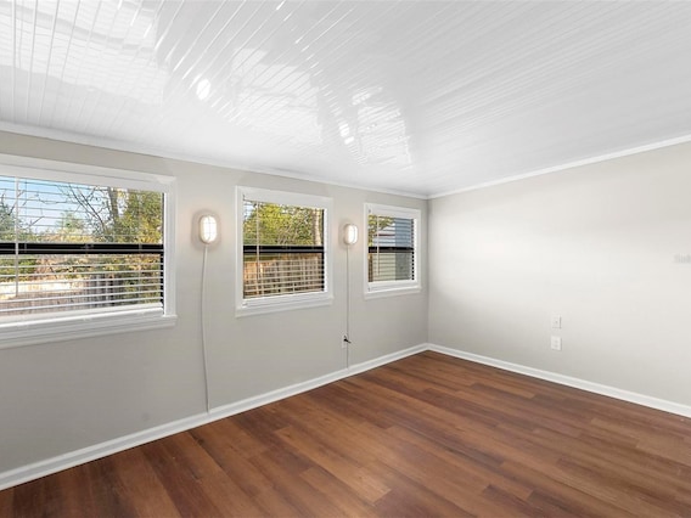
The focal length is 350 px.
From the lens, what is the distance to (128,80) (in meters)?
1.70

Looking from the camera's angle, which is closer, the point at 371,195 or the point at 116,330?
the point at 116,330

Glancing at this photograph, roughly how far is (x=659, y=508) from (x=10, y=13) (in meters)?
3.79

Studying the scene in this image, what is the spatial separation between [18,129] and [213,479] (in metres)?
2.58

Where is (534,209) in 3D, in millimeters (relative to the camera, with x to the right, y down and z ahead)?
(2076, -545, 3982)

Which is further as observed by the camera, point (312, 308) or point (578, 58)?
point (312, 308)

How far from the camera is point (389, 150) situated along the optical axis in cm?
296

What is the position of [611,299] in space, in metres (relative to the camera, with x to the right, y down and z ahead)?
(2.53, 0.39, 3.49)

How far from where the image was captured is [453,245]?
479 centimetres

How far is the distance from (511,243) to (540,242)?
316 mm

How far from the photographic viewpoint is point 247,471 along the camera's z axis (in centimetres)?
229

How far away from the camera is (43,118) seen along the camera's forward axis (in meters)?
2.09

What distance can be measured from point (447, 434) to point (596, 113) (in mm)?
2530

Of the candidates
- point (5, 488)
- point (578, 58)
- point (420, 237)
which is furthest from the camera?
point (420, 237)

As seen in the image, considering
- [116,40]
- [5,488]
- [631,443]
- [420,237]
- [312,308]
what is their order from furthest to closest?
[420,237] > [312,308] > [631,443] > [5,488] > [116,40]

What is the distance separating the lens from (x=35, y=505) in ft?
6.34

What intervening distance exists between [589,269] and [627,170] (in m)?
0.96

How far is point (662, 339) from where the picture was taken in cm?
321

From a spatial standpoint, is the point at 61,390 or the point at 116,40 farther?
the point at 61,390

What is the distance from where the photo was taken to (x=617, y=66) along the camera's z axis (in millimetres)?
1812

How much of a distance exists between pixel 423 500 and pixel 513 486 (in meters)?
0.58

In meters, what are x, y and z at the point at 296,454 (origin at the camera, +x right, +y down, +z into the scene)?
(-0.36, 1.39, 2.49)

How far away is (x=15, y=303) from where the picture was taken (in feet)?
7.12
